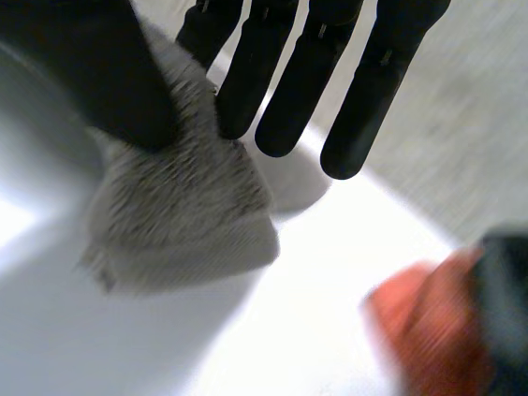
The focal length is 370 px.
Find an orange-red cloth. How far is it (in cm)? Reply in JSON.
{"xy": [422, 309], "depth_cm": 21.5}
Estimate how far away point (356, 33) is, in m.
0.492
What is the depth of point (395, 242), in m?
0.391
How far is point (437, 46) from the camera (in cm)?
45.5
